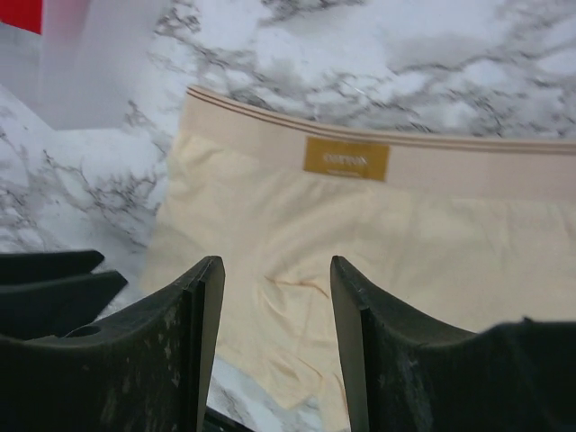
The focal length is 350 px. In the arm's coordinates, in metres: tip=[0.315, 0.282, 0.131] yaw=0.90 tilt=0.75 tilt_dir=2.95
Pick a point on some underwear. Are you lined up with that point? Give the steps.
Underwear: pixel (456, 224)
Going straight down, the gripper lands at: (347, 212)
Gap right in the image ≈ 0.072 m
Gap up in the image ≈ -0.003 m
Image right, in the arm's axes = (cos(yaw), sin(yaw)) = (cos(0.90), sin(0.90)) = (0.622, 0.783)
Image up, in the arm's axes = (-sin(yaw), cos(yaw)) = (-0.783, 0.622)
Move = gap right × image right + gap up × image up = 0.072 × (0.622, 0.783) + (-0.003) × (-0.783, 0.622) = (0.047, 0.055) m
New position = tip + move = (0.315, 0.282) + (0.047, 0.055) = (0.362, 0.337) m
Length of the move = √(0.047² + 0.055²) = 0.072 m
Lined up (within 0.02 m)? 0.072 ≥ 0.02, so no
